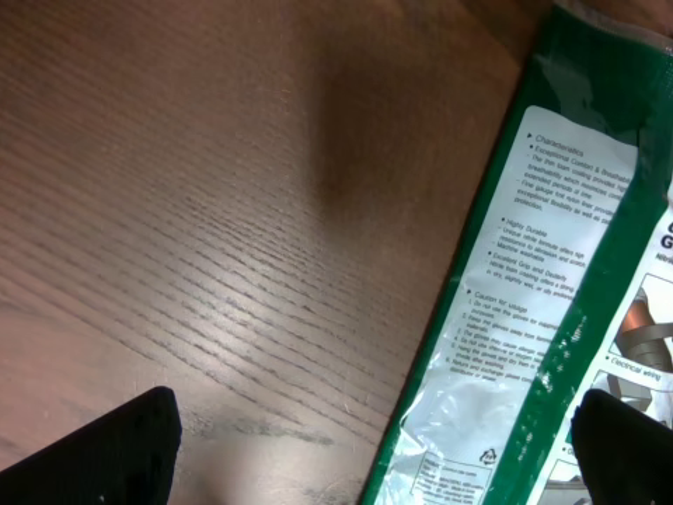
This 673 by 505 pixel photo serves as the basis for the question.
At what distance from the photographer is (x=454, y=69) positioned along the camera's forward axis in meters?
0.183

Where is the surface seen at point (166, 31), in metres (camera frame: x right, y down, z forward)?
(-0.067, -0.087, 0.184)

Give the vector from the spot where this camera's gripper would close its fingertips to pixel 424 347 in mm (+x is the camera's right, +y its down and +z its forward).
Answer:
(34, 10, 112)

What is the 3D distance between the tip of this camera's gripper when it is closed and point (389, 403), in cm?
12.7

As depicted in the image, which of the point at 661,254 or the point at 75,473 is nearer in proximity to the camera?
the point at 75,473

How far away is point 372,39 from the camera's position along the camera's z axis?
0.182m

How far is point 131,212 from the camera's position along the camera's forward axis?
0.199 metres

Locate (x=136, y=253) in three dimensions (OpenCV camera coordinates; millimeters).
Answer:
(-85, 0, 203)

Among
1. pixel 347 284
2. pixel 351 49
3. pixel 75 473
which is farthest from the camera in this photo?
pixel 347 284

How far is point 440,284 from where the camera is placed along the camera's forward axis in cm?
20.1

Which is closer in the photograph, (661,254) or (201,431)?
(661,254)

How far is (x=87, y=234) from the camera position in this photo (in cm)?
20.2

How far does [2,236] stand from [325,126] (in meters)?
0.145

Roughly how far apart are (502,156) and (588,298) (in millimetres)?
72

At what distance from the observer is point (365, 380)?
0.213 meters

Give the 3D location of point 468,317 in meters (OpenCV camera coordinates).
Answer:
(0.058, 0.028, 0.195)

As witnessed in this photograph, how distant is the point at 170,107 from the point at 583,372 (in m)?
0.211

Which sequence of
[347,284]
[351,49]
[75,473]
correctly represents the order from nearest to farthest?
[75,473], [351,49], [347,284]

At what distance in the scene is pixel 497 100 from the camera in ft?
0.605

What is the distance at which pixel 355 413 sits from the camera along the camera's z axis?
0.709 ft

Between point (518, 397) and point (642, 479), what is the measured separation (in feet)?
0.467

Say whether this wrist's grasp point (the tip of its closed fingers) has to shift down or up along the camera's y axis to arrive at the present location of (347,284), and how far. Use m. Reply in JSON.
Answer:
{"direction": "up", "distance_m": 0.020}

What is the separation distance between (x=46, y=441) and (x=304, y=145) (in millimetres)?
184

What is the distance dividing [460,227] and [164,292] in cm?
13.3

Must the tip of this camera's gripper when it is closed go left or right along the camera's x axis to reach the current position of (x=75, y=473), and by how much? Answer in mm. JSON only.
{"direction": "left", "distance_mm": 45}

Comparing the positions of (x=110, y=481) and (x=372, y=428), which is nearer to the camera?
(x=110, y=481)

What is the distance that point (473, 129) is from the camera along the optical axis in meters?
0.187
